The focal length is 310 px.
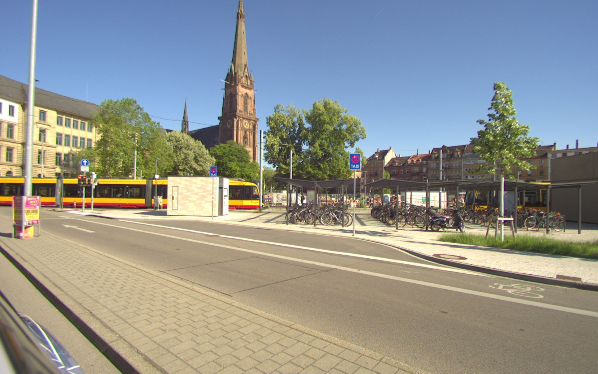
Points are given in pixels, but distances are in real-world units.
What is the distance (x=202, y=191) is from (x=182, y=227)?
7181 millimetres

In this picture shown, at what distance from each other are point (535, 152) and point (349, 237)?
23.1 feet

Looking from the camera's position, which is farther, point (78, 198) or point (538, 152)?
point (78, 198)

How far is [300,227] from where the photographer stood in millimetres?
16055

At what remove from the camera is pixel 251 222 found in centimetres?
1894

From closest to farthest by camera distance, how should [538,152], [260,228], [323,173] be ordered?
1. [538,152]
2. [260,228]
3. [323,173]

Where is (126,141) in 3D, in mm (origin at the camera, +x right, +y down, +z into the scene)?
(-32443, -8239, 60130)

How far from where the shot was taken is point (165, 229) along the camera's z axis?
14521 mm

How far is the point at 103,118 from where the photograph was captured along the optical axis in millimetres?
62891

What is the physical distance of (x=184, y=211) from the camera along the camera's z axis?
22262mm

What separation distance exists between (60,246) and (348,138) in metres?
53.4

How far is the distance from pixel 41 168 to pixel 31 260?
204 ft

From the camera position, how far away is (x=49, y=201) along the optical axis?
118 ft

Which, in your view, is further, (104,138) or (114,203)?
(104,138)

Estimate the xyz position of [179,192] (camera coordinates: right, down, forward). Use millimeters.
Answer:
(-8227, 423, 22355)

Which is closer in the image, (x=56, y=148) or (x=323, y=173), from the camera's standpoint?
(x=323, y=173)

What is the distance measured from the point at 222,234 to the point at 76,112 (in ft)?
263

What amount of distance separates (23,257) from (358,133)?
58.2m

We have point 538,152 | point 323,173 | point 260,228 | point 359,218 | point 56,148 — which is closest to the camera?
point 538,152

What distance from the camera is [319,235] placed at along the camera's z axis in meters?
12.3

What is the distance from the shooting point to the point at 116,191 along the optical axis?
35.2 meters

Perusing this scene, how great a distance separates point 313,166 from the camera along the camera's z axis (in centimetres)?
6032

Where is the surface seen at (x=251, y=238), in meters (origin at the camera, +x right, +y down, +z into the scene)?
(-1.61, 1.91, 11.58)
